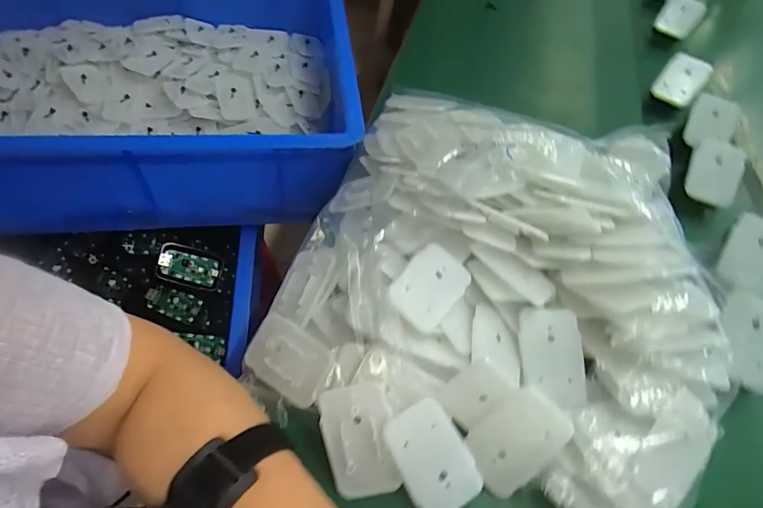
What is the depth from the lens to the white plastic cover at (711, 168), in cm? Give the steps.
Opposite edges: (724, 142), (703, 204)
True size across the view ≈ 6.3 cm
Size in the image = √((724 − 703)² + (204 − 142)²) = 65 px
Focal length ≈ 440 px
Depth = focal length × true size ÷ size in the image = 440 × 6.3 ÷ 65 = 42.6 cm
